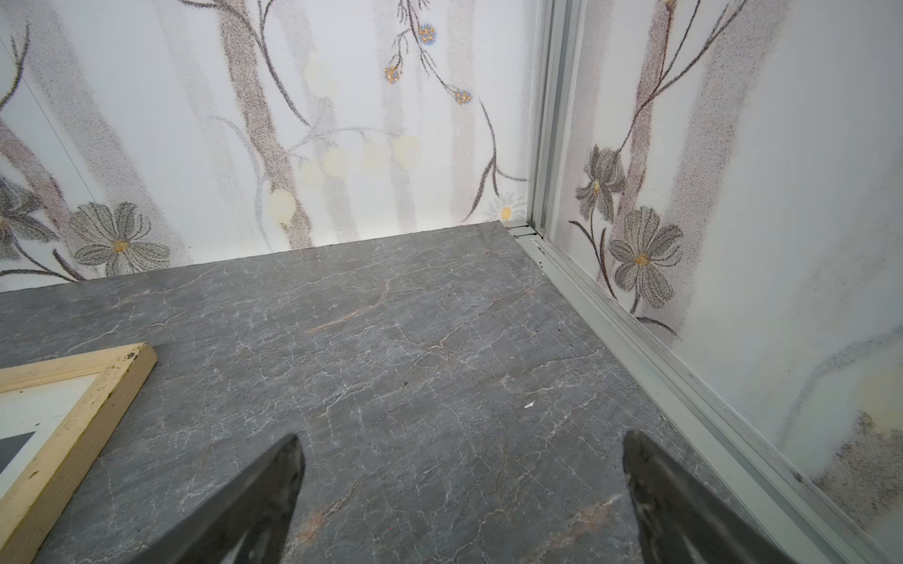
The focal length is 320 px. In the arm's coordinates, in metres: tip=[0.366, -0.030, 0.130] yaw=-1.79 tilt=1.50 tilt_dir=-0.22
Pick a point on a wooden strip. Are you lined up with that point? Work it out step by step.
Wooden strip: at (127, 365)
Spot straight below the gripper: below the picture
Error right in the picture ~ -0.275 m
Error up in the picture ~ 0.133 m
Picture right, in the arm's axes = (cos(yaw), sin(yaw)) = (cos(-1.79), sin(-1.79)) = (-0.217, -0.976)
Picture up, in the arm's axes = (-sin(yaw), cos(yaw)) = (0.976, -0.217)
Move = error right * picture right + error up * picture up = -0.275 * (-0.217, -0.976) + 0.133 * (0.976, -0.217) = (0.189, 0.240) m
New position = tip + move = (0.366, -0.030) + (0.189, 0.240) = (0.555, 0.210) m
Length of the move = sqrt(0.189**2 + 0.240**2) = 0.305 m
Lined up (within 0.02 m)? 0.305 >= 0.02, so no
